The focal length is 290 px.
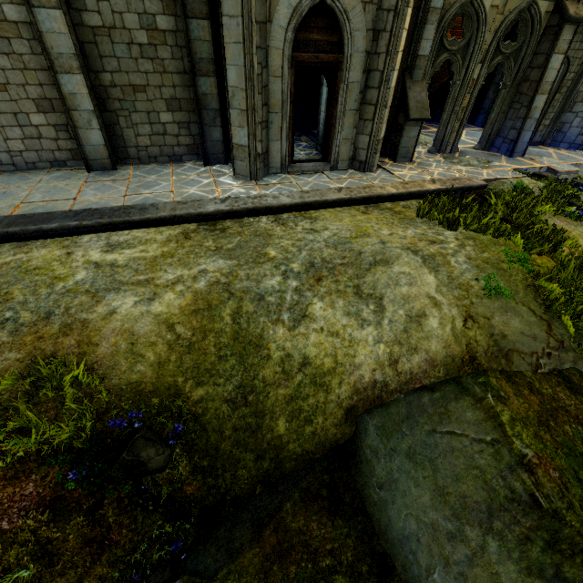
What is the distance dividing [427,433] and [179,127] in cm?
990

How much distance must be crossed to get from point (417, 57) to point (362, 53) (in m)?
2.30

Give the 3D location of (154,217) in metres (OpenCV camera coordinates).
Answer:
(-2.90, -1.57, 6.16)

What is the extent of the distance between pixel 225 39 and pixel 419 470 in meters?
8.55

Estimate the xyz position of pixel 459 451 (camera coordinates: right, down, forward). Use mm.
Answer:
(1671, 1590, 2898)

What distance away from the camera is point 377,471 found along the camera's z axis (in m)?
3.69

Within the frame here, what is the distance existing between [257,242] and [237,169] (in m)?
3.31

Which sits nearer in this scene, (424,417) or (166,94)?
(424,417)

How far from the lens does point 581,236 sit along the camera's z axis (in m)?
7.21

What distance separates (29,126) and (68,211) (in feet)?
12.9

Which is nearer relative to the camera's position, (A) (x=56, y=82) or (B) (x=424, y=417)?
(B) (x=424, y=417)

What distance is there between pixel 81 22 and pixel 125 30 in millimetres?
933

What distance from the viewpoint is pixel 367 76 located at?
7.81 metres

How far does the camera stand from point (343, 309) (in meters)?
4.70

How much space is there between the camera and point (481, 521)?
8.54 feet

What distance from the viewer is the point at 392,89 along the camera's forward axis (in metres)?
8.02

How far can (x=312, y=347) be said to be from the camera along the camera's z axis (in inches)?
179

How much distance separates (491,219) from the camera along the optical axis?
5.92 metres

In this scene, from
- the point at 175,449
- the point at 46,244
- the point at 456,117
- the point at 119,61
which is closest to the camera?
the point at 175,449

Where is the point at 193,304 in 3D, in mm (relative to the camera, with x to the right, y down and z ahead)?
(-1593, 215, 4742)

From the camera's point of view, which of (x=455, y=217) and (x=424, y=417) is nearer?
(x=424, y=417)

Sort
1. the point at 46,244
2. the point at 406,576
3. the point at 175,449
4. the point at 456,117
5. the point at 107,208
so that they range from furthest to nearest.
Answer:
the point at 456,117, the point at 107,208, the point at 46,244, the point at 175,449, the point at 406,576

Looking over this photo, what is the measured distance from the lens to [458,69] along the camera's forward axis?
9469 mm
